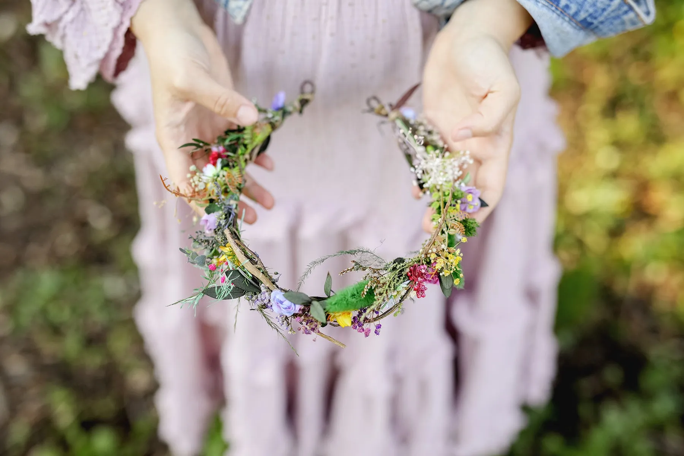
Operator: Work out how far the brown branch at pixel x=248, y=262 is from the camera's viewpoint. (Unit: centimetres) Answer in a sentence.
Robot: In camera coordinates, the brown branch at pixel x=248, y=262 has a depth of 61.6 cm.
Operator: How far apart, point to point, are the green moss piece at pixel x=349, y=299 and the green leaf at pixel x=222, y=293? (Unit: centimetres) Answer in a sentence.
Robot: distance from the green moss piece at pixel x=349, y=299 to the green leaf at pixel x=222, y=293 is roughly 8.8 cm
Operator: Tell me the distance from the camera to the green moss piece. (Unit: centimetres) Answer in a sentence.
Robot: The green moss piece appears at a camera distance of 60.5 cm.
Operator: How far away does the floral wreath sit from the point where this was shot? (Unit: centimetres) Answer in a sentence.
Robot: Relative to the camera, the floral wreath sits at a depth of 62.1 cm.
